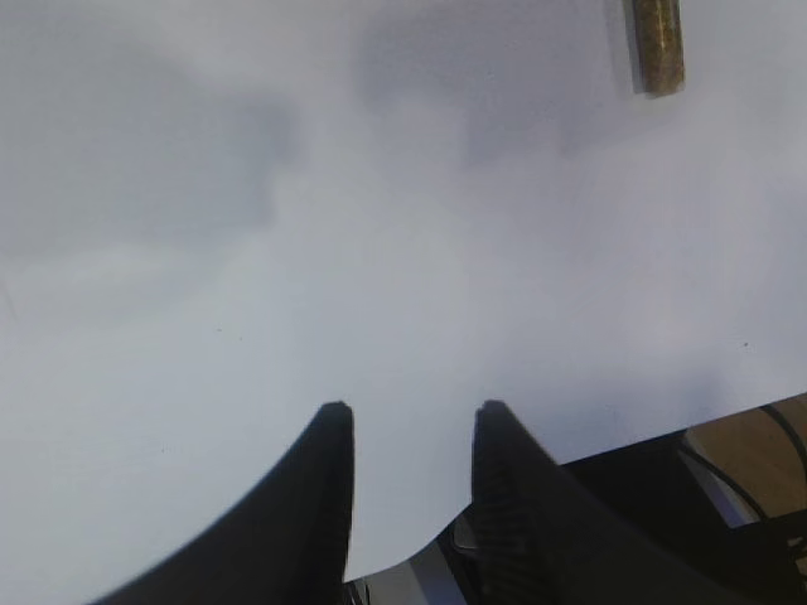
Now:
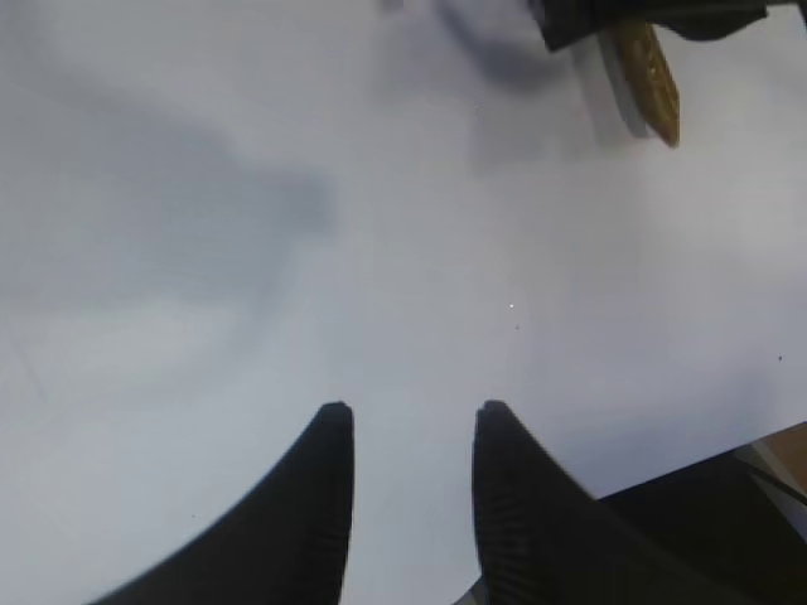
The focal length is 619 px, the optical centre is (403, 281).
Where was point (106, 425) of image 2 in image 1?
[78, 352]
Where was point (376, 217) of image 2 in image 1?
[382, 164]
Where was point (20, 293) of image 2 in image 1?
out of view
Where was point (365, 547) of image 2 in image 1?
hidden
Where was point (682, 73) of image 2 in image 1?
[696, 55]
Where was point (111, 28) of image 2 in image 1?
out of view
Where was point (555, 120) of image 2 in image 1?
[570, 86]
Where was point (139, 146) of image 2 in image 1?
[140, 59]
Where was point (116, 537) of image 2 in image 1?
[79, 469]
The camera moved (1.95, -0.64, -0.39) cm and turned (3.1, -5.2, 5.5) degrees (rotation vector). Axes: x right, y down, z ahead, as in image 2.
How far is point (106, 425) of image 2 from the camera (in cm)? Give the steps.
Same point in image 1: (78, 352)
Lens distortion: small
Corrected for the turn = (78, 352) rotated by (-3.1, 5.2, -5.5) degrees = (153, 410)
Shift in x = 153 - 106 = 47 px
Pixels from centre = 153 - 403 = -250 px
Depth = (focal length × move right - pixels from centre × move ahead) / shift = (619 × 1.95 - (-250) × (-0.39)) / 47 = (1207.05 - 97.5) / 47 = 1109.55 / 47 = 23.6 cm
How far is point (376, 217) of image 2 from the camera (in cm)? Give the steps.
Same point in image 1: (382, 164)
Lens distortion: small
Corrected for the turn = (382, 164) rotated by (-3.1, 5.2, -5.5) degrees = (429, 198)
Shift in x = 429 - 376 = 53 px
Pixels from centre = 429 - 403 = 26 px
Depth = (focal length × move right - pixels from centre × move ahead) / shift = (619 × 1.95 - 26 × (-0.39)) / 53 = (1207.05 - (-10.14)) / 53 = 1217.19 / 53 = 23.0 cm
